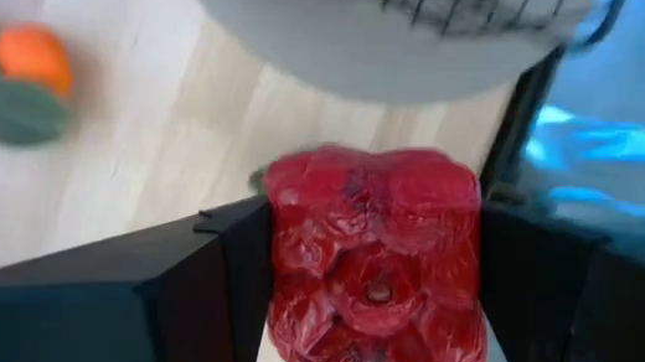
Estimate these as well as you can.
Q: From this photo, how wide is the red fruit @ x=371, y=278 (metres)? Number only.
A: 0.023
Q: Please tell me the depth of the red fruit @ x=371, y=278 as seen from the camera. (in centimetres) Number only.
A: 9.8
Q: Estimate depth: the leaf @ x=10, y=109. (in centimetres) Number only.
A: 21.5
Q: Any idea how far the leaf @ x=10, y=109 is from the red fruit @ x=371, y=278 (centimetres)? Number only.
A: 22.7
